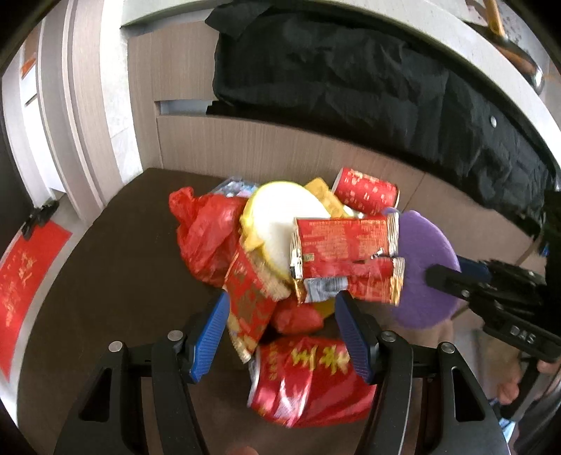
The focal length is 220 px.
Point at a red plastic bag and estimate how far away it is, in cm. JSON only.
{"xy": [209, 218], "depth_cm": 17.5}
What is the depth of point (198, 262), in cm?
17.9
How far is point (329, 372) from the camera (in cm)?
12.0
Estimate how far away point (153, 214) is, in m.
0.259
